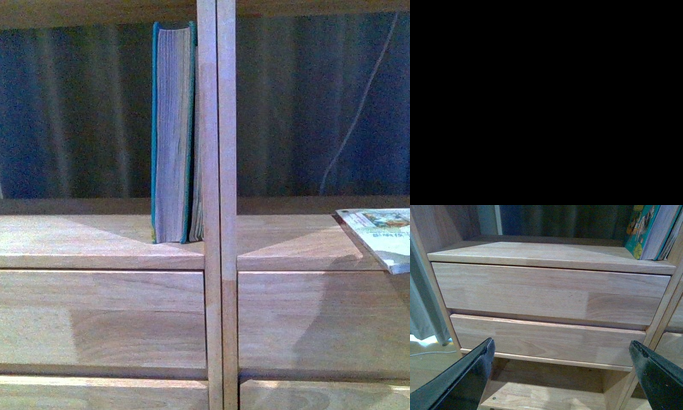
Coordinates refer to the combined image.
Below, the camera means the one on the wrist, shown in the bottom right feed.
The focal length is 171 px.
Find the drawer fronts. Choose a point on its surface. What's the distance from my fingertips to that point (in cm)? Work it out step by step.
Where the fingertips would meet: at (561, 345), depth ≈ 10.2 cm
Drawer fronts: at (551, 292), depth ≈ 40.6 cm
Forward = object depth - fingertip depth = 40.6 - 10.2 = 30.4 cm
Right of the fingertips ≈ 0.2 cm
Down from the fingertips ≈ -6.1 cm
Distance = sqrt(forward^2 + right^2 + down^2) = sqrt(30.4^2 + 0.2^2 + (-6.1)^2) = 31.0 cm
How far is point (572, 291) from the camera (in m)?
0.398
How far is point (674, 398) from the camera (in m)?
0.071
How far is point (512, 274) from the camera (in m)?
0.394
